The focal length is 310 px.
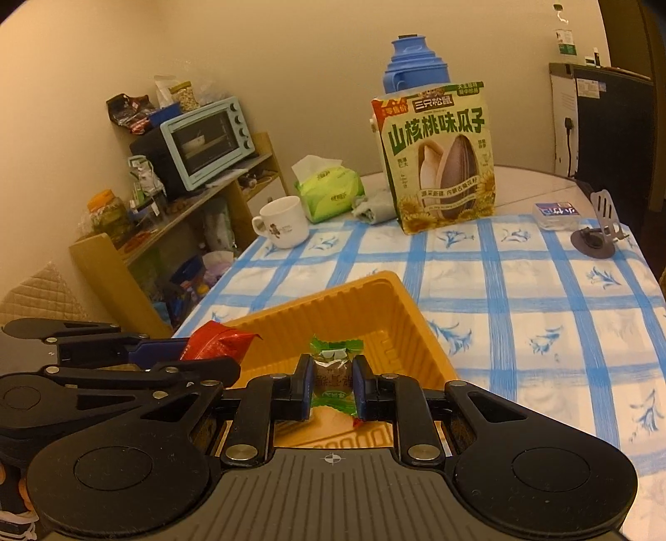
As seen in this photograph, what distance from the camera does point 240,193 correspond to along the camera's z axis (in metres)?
1.170

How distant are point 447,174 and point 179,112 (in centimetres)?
102.6

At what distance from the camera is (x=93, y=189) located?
35.68 inches

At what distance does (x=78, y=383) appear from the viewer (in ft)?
0.309

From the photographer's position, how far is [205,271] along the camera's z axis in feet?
3.812

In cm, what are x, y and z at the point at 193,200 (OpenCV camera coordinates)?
(-50.3, -31.8, 102.1)

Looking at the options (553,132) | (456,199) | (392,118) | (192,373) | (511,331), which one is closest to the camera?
(192,373)

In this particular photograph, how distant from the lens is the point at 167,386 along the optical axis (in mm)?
120

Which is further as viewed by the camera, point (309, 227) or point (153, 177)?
point (153, 177)

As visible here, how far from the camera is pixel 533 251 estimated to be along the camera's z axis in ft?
1.347

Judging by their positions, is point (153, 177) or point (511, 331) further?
point (153, 177)

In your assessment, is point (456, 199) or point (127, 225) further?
point (127, 225)

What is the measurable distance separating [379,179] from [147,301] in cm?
74.5

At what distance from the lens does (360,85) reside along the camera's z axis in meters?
1.010

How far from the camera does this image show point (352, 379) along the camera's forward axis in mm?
123

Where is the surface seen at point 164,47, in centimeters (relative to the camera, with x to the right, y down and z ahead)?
(-83.8, -119.6, 102.7)

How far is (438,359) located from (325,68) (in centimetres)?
120.0

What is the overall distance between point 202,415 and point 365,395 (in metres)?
0.049

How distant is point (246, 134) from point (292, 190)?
36.1 centimetres

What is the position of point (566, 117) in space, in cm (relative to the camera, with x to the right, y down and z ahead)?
(68.8, -50.0, 61.7)

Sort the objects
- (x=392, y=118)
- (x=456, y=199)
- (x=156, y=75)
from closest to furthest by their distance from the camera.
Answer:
1. (x=392, y=118)
2. (x=456, y=199)
3. (x=156, y=75)

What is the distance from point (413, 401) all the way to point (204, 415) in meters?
0.056

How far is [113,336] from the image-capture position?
16.4 cm
